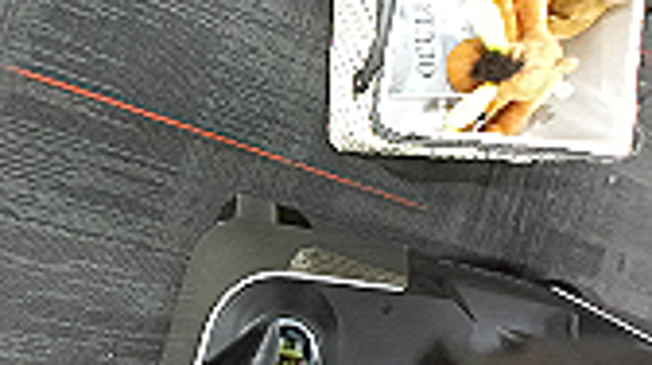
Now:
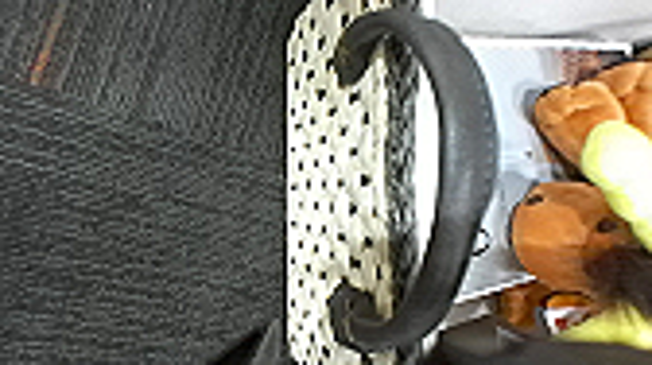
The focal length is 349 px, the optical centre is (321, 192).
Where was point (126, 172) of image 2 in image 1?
[251, 33]
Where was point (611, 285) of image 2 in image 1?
[478, 74]
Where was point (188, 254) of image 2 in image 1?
[279, 81]
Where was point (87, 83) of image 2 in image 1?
out of view
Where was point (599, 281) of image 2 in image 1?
[476, 75]
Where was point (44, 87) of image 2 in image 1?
out of view
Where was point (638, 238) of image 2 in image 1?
[488, 48]
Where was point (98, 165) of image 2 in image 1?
[238, 28]
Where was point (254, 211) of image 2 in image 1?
[313, 64]
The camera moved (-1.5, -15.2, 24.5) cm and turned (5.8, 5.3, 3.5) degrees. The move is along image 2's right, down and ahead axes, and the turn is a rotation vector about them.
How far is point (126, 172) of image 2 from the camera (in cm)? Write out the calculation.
In image 1: (251, 33)
Lens distortion: small
With the camera's turn undone = (251, 33) rotated by (-5.8, -5.3, -3.5) degrees = (212, 76)
Parallax in y = 76 - 172 = -96 px
Pixels from centre = 76 - 192 = -116 px
Depth = (focal length × move down - pixels from centre × move ahead) / parallax = (349 × (-15.2) - (-116) × 24.5) / (-96) = (-5304.8 - (-2842)) / (-96) = -2462.8 / (-96) = 25.7 cm
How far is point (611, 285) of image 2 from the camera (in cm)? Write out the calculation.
In image 1: (478, 74)
Lens distortion: small
With the camera's turn undone = (478, 74) rotated by (-5.8, -5.3, -3.5) degrees = (431, 108)
Parallax in x = 431 - 611 = -180 px
Pixels from centre = 431 - 321 = 110 px
Depth = (focal length × move right - pixels from centre × move ahead) / parallax = (349 × (-1.5) - 110 × 24.5) / (-180) = (-523.5 - 2695) / (-180) = -3218.5 / (-180) = 17.9 cm
